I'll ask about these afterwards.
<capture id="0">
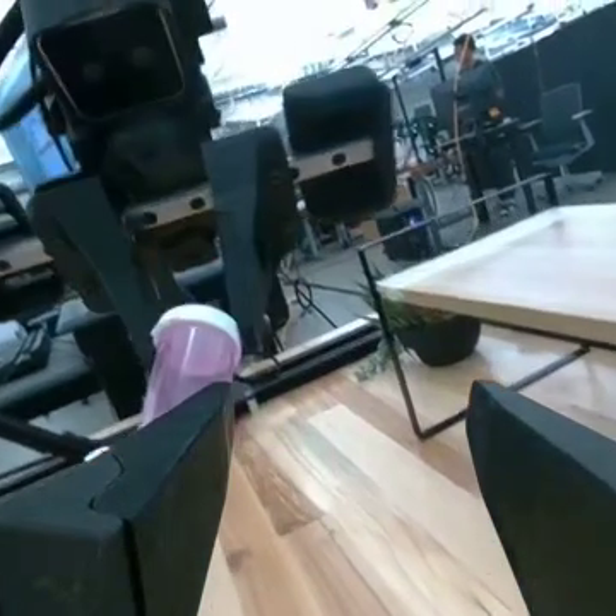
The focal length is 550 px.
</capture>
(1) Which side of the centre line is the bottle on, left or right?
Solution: Left
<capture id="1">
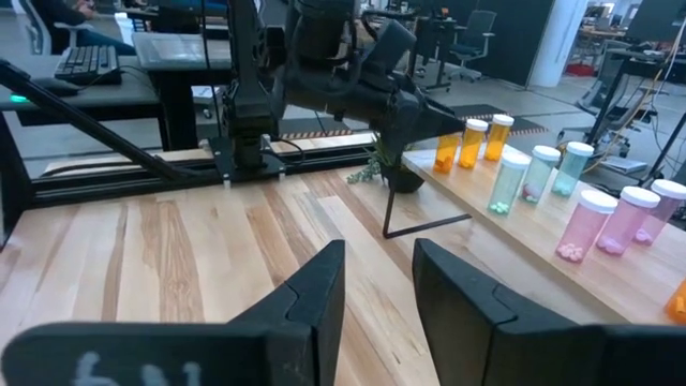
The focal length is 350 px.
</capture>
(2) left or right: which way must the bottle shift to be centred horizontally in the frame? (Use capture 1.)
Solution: Left
